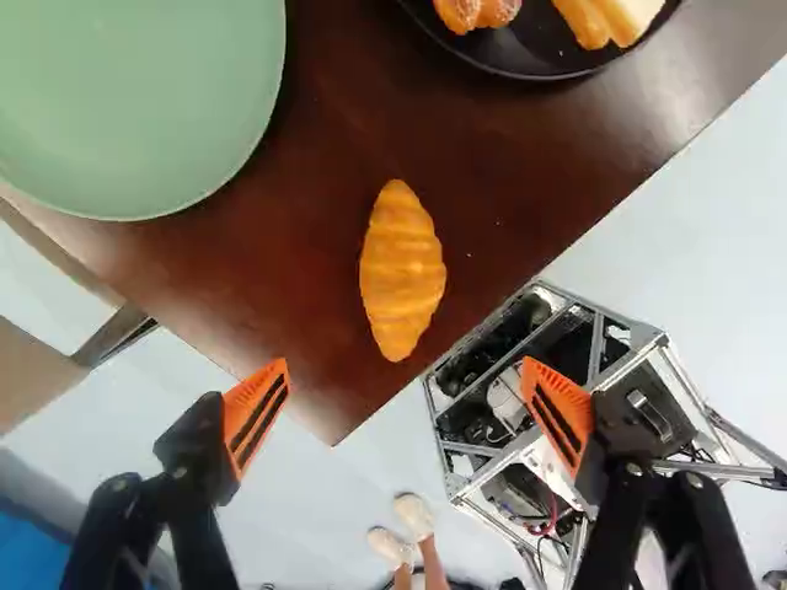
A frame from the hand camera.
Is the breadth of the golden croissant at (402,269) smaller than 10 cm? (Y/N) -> Y.
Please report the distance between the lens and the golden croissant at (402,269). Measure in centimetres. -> Approximately 21.3 cm.
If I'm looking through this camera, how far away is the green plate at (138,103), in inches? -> Approximately 7.8 in.
